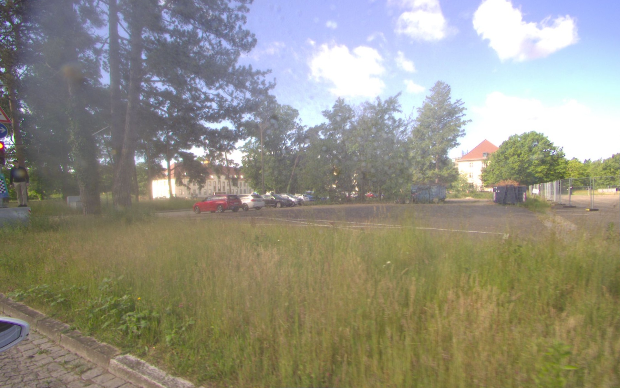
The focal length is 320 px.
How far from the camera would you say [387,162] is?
27.9 metres

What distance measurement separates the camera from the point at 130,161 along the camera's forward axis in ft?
49.3

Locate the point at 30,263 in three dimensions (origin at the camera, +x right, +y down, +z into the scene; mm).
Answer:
(-5267, 1150, 5969)

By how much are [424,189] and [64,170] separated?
41104mm

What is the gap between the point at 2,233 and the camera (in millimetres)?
9085

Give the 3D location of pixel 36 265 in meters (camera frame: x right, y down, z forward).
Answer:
(-4.97, 1.15, 5.74)

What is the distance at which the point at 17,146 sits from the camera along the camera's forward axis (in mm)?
30080

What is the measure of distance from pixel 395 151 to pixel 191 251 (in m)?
27.3

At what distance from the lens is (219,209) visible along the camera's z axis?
978 inches

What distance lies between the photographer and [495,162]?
68.1 meters

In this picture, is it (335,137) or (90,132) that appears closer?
(90,132)

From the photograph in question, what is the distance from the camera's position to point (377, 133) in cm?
2951

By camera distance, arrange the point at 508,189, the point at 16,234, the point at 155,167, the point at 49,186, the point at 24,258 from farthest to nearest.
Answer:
1. the point at 155,167
2. the point at 49,186
3. the point at 508,189
4. the point at 16,234
5. the point at 24,258

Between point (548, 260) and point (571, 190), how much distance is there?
24064mm

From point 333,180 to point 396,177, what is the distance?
254 inches

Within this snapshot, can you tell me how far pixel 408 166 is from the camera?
29.5 m

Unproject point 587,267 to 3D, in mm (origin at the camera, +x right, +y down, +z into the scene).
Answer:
(3474, 812, 3970)

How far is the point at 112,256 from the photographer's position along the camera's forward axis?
474 centimetres

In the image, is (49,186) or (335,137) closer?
(335,137)

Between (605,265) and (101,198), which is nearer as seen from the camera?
(605,265)

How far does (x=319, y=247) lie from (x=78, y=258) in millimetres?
3898

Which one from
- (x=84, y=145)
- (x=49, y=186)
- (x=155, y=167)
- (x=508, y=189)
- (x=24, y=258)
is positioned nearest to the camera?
(x=24, y=258)

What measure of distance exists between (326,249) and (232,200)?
66.7ft
